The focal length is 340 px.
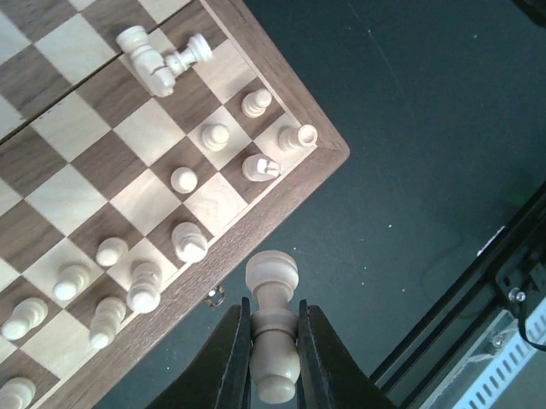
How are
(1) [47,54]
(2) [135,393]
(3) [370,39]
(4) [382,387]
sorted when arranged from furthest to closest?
(4) [382,387] → (3) [370,39] → (2) [135,393] → (1) [47,54]

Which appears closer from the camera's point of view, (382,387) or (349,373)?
(349,373)

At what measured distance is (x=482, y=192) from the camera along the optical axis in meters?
0.320

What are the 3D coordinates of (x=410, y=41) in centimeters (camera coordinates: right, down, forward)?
(11.6, -14.1, 28.3)

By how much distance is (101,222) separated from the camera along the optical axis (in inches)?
7.74

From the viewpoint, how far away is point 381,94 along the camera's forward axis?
27.7cm

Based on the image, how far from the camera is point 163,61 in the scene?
0.628 feet

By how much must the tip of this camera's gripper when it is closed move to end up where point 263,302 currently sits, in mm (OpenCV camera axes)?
(-4, -4, 5)

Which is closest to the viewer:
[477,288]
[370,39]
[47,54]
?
[47,54]

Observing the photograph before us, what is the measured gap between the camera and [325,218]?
26.9 cm

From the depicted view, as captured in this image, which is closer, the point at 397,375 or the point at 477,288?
the point at 397,375

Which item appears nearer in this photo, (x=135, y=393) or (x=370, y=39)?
(x=135, y=393)

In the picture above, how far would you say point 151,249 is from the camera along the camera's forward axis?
207 mm

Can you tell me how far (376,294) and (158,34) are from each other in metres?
0.255

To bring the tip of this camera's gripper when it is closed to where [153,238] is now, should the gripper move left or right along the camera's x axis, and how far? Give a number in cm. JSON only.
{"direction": "left", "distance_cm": 7.5}

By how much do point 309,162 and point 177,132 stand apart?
0.090 meters

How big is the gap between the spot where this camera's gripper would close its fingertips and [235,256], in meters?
0.131

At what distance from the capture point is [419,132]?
292 mm

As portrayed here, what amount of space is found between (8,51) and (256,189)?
0.509ft

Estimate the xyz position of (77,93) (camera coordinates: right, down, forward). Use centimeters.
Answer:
(-11.1, -6.4, 18.7)

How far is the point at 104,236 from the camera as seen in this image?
0.649 ft

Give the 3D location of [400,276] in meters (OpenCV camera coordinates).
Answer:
(0.112, 0.062, 0.296)

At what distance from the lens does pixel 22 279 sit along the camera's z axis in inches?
7.31

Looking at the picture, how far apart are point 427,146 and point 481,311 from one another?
0.174m

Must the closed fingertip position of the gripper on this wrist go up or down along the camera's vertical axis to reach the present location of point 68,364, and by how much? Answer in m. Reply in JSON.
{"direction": "down", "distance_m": 0.061}

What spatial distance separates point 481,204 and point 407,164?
0.316ft

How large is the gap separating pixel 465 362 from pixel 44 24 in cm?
42.5
